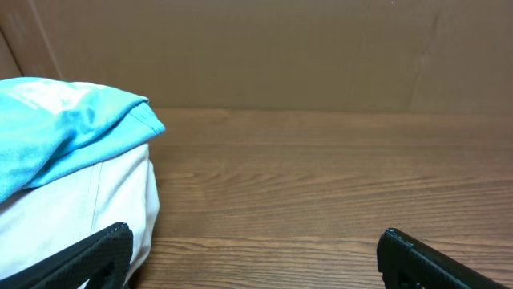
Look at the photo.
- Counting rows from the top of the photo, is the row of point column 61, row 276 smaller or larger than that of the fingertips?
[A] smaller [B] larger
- [B]
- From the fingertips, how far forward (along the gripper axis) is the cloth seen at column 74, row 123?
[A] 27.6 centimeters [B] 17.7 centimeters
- [B]
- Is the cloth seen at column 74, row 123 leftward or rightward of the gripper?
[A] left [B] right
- [A]
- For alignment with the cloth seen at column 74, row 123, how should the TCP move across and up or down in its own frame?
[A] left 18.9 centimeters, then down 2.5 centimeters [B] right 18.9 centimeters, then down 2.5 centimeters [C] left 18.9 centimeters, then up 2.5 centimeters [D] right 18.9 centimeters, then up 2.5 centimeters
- [A]
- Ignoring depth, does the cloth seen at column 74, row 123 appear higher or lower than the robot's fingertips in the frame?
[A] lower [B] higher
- [B]
